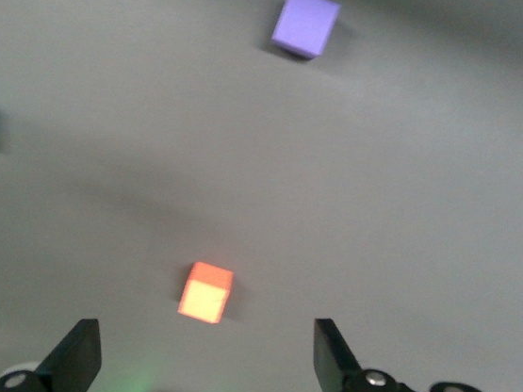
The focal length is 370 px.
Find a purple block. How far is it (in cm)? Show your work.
Location: (308, 15)
Edge pixels: (281, 15), (329, 33)
Size in pixels = sqrt((329 - 281)^2 + (33 - 15)^2) = 51 px
True size: about 6.3 cm
Depth = focal length * true size / size in pixels = 370 * 6.3 / 51 = 45.7 cm
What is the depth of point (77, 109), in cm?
55.8
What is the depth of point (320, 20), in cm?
44.0
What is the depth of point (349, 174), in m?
0.54
